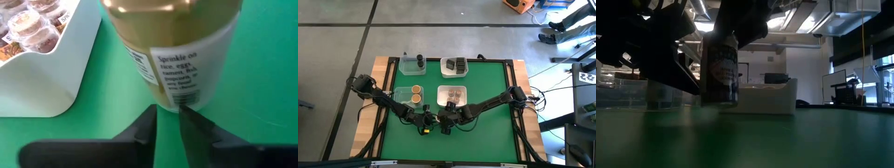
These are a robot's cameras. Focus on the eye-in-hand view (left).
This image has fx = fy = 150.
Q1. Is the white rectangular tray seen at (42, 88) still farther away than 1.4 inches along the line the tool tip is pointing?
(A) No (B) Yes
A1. (A)

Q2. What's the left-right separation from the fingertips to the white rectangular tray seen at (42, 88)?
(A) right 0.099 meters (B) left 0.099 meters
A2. (B)

